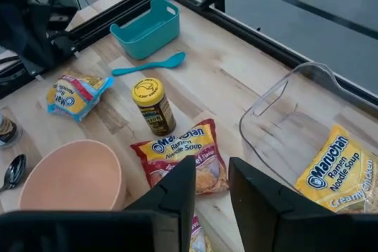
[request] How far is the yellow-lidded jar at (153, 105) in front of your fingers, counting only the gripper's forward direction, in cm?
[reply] 23.9 cm
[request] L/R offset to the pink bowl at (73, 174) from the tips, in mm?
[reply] 207 mm left
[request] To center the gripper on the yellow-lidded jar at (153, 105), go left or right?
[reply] Left
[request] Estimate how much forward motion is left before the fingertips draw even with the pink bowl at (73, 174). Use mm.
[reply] 227 mm
